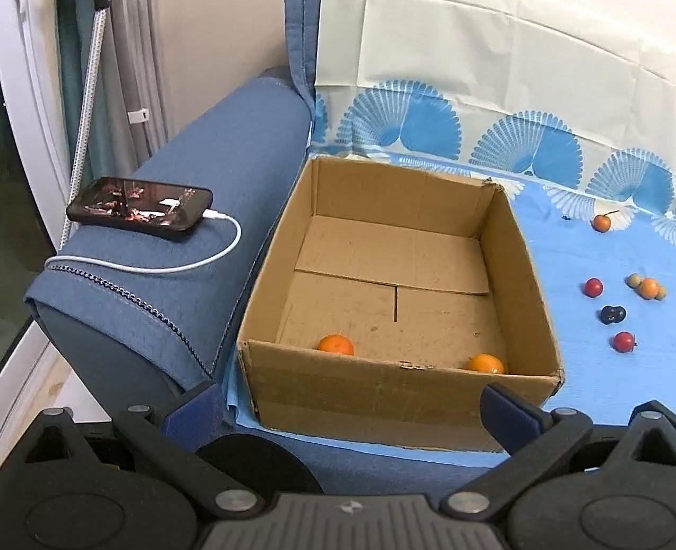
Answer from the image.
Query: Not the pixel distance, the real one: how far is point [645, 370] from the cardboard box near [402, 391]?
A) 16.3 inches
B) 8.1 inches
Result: A) 16.3 inches
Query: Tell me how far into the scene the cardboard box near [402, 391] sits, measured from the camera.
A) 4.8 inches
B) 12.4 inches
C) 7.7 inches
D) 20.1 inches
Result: B) 12.4 inches
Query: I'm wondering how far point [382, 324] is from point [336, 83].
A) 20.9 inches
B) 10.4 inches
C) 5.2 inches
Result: A) 20.9 inches
